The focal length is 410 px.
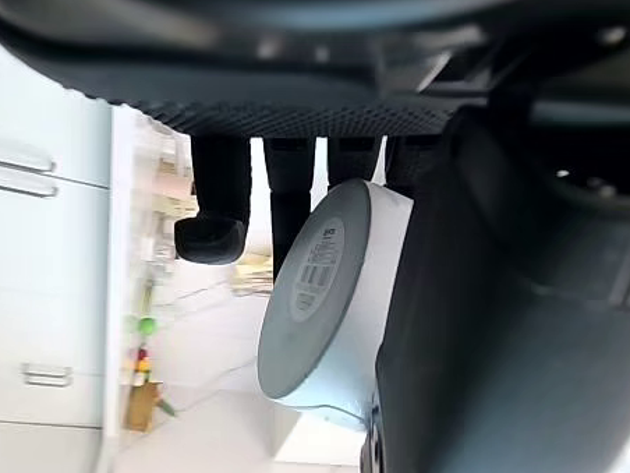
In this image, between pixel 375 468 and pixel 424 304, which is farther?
pixel 375 468

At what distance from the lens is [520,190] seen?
1.71 inches

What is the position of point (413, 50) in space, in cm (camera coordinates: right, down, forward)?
(1.1, -2.1, 4.9)

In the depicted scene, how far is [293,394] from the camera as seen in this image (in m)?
0.090

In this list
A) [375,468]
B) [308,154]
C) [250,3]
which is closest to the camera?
[250,3]

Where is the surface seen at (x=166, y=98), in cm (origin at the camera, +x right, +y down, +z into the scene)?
(-2.2, -2.1, 6.3)

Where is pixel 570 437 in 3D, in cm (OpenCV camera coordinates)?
(3.1, 2.4, 5.1)

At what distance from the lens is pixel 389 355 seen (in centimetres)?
6.9

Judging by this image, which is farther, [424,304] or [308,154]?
[308,154]

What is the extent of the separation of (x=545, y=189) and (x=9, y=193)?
1.119m

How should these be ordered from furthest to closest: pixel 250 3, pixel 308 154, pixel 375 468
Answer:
pixel 308 154 > pixel 375 468 > pixel 250 3

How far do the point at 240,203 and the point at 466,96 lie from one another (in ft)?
0.313

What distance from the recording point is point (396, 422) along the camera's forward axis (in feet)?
0.215

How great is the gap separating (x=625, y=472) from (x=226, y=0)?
0.424 feet

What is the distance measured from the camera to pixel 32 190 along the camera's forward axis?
0.916 meters

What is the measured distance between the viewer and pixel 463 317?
0.051m

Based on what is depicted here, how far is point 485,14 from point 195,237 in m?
0.106

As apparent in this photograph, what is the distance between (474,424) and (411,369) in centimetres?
1.1

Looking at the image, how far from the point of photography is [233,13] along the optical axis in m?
0.046

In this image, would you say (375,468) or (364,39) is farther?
(375,468)

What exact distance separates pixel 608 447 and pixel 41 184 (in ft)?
3.536

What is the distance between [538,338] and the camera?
0.046 m

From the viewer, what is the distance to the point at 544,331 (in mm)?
46
